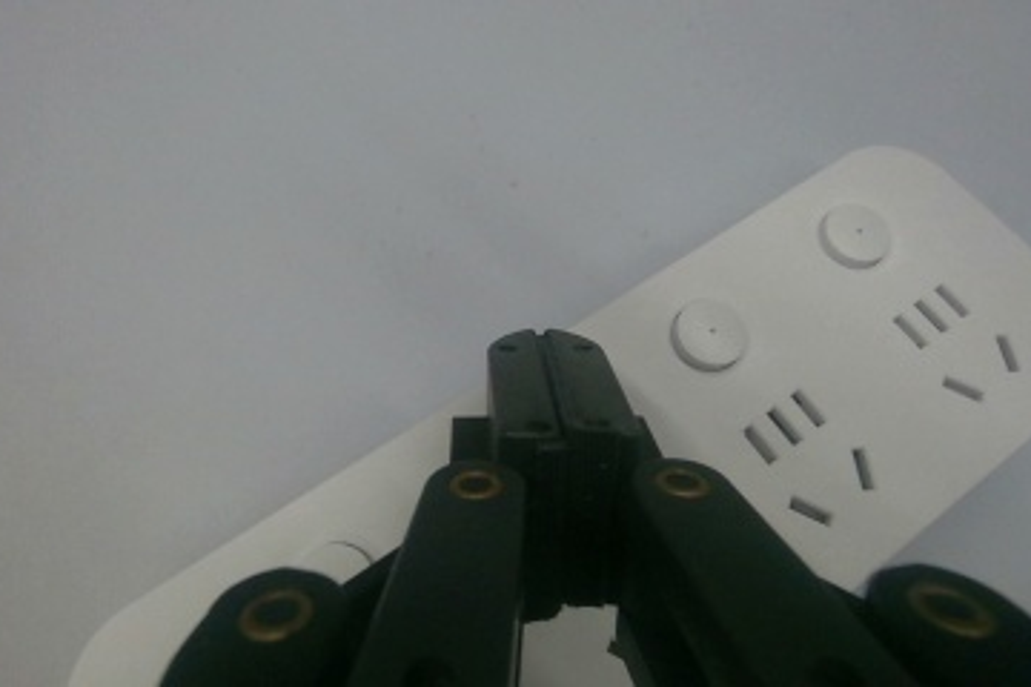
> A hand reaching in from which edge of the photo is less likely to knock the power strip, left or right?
left
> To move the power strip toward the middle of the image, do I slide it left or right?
left
